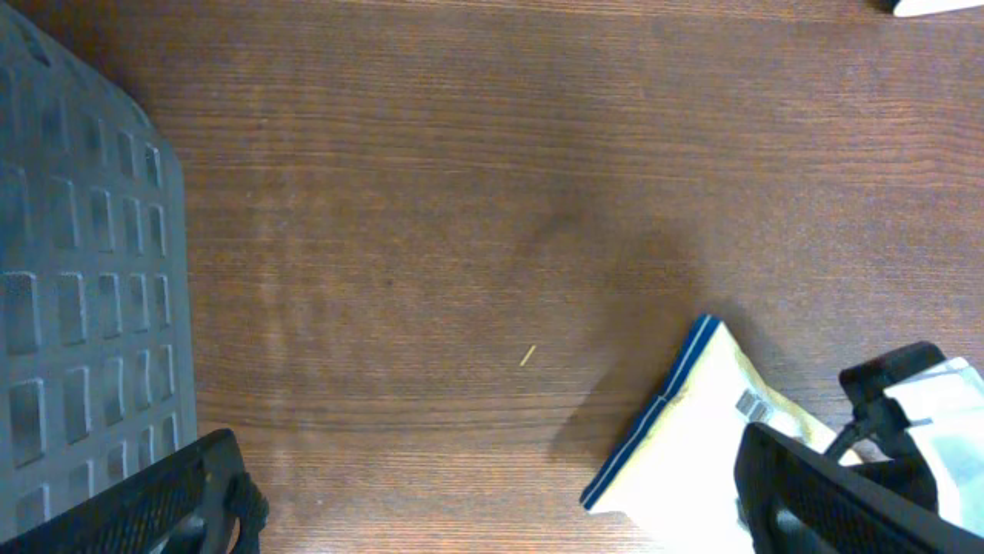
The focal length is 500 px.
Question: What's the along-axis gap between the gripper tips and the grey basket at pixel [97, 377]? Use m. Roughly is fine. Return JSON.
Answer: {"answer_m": 0.10}

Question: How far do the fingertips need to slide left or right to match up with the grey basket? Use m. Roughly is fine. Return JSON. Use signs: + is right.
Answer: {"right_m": -0.17}

